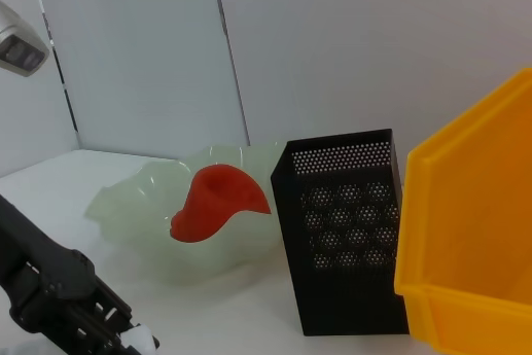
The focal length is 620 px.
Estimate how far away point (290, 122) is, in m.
0.669
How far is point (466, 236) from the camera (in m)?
0.358
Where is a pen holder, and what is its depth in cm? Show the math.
Position in the image: (342, 241)
Edges: (329, 136), (354, 335)
Apparent span = √((354 − 329)² + (335 − 136)²) = 201 px
Real span ≈ 12.8 cm
Depth = focal length × real span / apparent span = 620 × 12.8 / 201 = 39.5 cm
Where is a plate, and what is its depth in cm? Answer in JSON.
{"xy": [130, 204], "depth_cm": 59.2}
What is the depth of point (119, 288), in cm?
51.6
